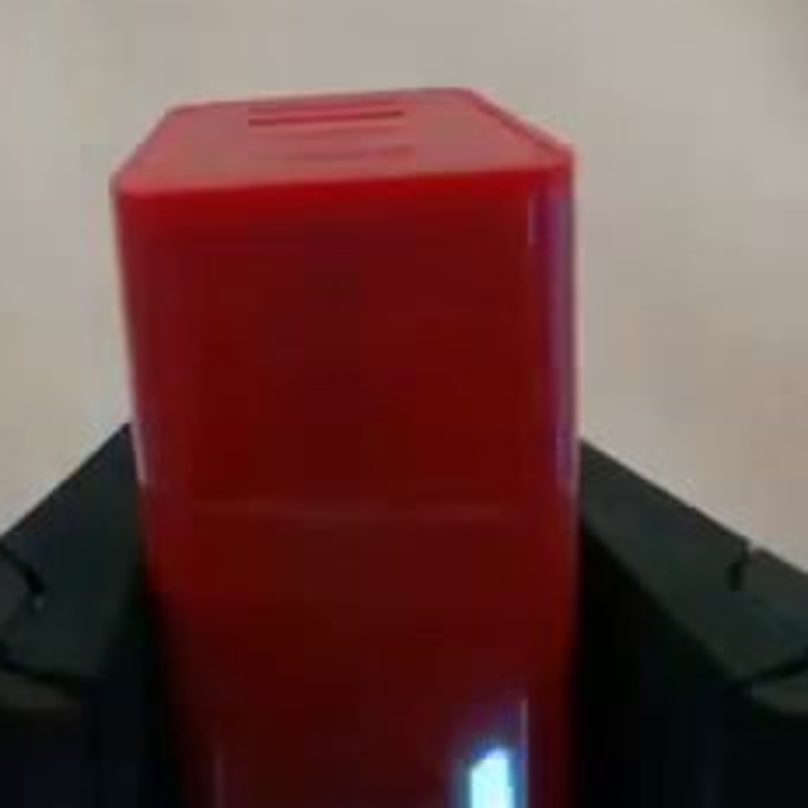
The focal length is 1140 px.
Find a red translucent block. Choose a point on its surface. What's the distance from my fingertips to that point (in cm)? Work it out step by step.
Where the fingertips would meet: at (355, 456), depth ≈ 10.9 cm
Red translucent block: at (344, 229), depth ≈ 6.4 cm
Forward = object depth - fingertip depth = 6.4 - 10.9 = -4.5 cm
Right of the fingertips ≈ -0.5 cm
Down from the fingertips ≈ -2.0 cm
Distance = √(forward² + right² + down²) = √((-4.5)² + (-0.5)² + (-2.0)²) = 4.9 cm
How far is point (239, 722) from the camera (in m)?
0.071
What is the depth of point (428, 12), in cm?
28.5
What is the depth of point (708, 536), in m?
0.076
